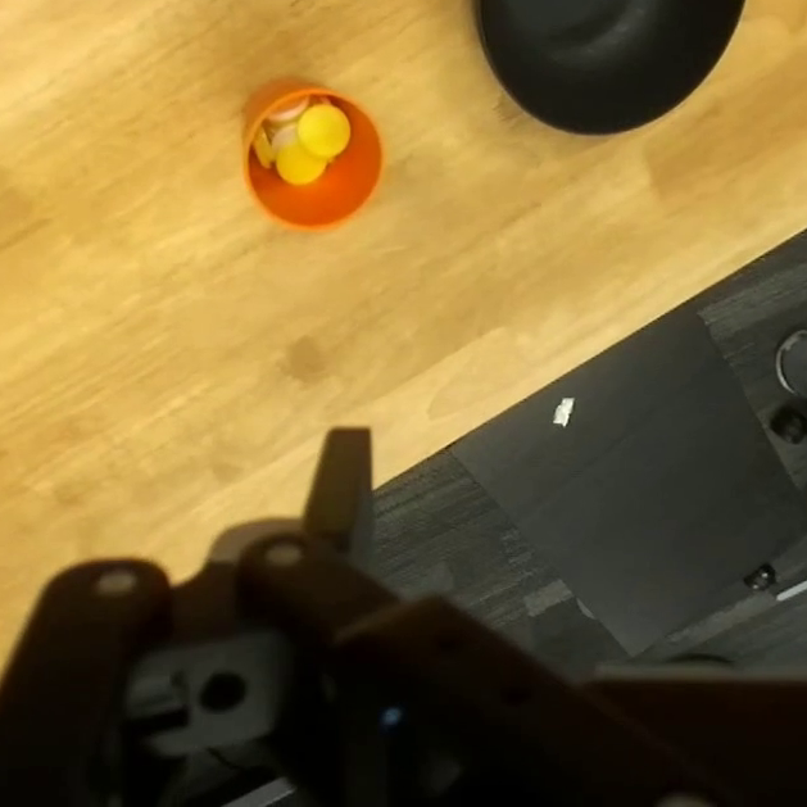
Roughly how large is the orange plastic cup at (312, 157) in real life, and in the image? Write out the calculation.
Physical size ≈ 8.5 cm
Opposite edges: (308, 228), (317, 85)
Apparent size = sqrt((317 - 308)^2 + (228 - 85)^2) = 143 px
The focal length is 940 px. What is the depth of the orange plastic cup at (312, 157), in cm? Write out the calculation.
Depth = focal length * physical size / apparent size = 940 * 8.5 / 143 = 55.9 cm
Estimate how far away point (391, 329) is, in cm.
66.1
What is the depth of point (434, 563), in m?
1.768
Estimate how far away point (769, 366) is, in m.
1.794
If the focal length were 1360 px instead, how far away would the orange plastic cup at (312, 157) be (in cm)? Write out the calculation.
Depth = focal length * physical size / apparent size = 1360 * 8.5 / 143 = 80.8 cm
